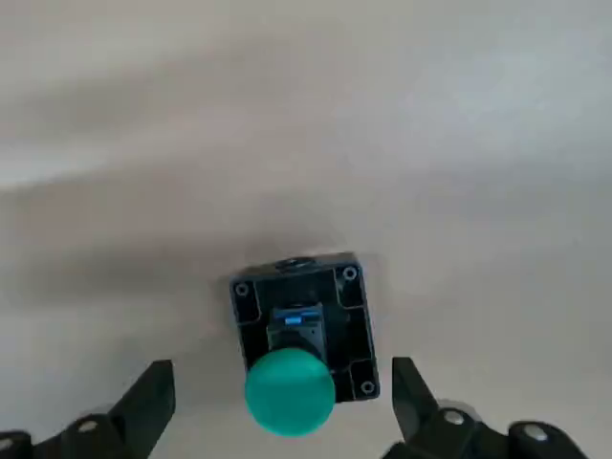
finger-to-teal-green capped push button at column 290, row 390 gap:
17mm
fingertip-to-small black square block at column 305, row 321 displacement:
Right 7mm / up 3mm / forward 37mm
